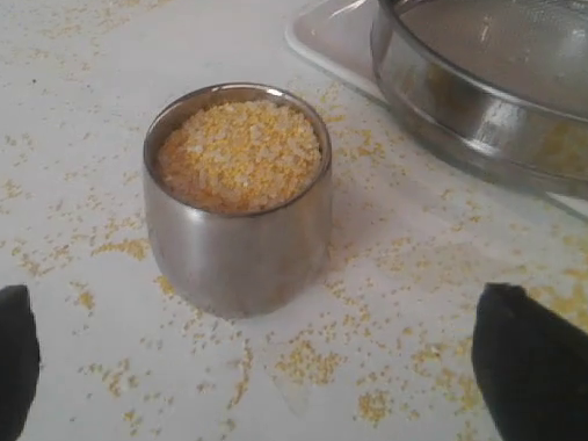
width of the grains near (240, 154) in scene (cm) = 5.9
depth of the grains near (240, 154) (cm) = 20.5
